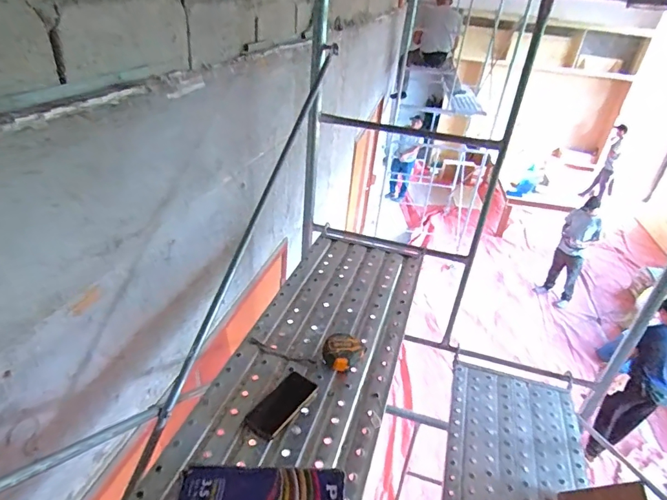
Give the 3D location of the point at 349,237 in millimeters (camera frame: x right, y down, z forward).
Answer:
(58, -45, 1530)

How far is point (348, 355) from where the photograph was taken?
39.30 inches

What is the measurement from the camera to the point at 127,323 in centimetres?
106.9

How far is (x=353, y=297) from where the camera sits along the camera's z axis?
48.71 inches

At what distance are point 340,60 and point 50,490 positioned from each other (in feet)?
6.28

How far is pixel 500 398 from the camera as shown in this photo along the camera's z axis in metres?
1.50

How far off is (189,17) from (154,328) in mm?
815

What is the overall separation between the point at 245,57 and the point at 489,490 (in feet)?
4.79

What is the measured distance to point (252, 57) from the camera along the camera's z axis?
1.35 metres

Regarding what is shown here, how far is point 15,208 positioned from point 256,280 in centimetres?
120.8

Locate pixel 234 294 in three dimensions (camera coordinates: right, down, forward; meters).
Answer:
(-0.372, 0.167, 1.634)

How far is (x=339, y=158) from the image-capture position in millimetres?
2754

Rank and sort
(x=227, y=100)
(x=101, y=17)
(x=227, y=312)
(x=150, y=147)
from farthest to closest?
(x=227, y=312) → (x=227, y=100) → (x=150, y=147) → (x=101, y=17)

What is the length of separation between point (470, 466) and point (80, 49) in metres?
1.43

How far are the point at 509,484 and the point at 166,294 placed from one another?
1115 mm

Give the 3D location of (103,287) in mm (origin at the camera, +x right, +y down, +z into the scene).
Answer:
(-512, 84, 964)

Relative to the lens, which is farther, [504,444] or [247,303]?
[247,303]

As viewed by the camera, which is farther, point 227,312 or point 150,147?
point 227,312

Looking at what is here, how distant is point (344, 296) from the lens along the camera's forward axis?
124.7 centimetres

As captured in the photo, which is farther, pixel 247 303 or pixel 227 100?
pixel 247 303

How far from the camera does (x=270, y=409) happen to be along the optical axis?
0.91 metres

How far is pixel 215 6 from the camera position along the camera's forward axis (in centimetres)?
109.4

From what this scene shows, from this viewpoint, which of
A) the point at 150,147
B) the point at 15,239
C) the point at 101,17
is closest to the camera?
the point at 15,239
